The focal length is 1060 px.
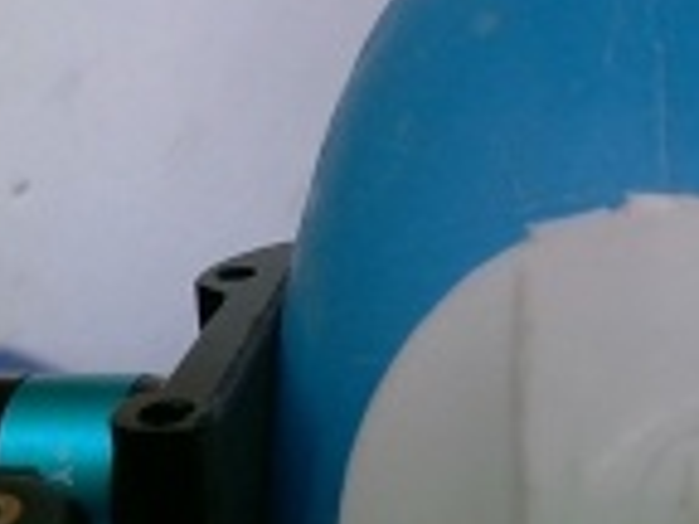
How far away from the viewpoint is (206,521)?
0.262ft

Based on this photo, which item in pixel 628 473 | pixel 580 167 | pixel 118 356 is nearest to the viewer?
pixel 628 473

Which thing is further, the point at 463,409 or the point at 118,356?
the point at 118,356

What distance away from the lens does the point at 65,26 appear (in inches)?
17.63

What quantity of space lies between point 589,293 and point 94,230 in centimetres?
39.7

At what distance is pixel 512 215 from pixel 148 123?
1.236ft

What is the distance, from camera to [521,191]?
7.7 centimetres

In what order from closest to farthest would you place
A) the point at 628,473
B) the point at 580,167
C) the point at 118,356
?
1. the point at 628,473
2. the point at 580,167
3. the point at 118,356

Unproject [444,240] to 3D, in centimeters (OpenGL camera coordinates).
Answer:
(0.7, 0.2, -7.9)

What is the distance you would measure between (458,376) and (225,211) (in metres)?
0.371

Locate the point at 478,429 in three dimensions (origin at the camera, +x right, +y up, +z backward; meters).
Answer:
(0.008, -0.010, -0.062)

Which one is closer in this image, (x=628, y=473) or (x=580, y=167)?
(x=628, y=473)

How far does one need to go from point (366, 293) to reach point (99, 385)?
0.078 feet

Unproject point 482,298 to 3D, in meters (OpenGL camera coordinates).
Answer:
(0.009, -0.002, -0.066)

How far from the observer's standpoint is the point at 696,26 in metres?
0.082

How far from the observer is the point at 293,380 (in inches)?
3.52

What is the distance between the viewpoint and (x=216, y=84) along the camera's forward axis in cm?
43.4

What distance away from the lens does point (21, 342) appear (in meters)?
0.445

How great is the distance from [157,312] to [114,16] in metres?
0.120

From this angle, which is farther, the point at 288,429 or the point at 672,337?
the point at 288,429

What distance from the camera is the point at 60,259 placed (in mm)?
443

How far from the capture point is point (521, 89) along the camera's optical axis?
0.082 meters

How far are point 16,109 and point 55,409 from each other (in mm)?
386
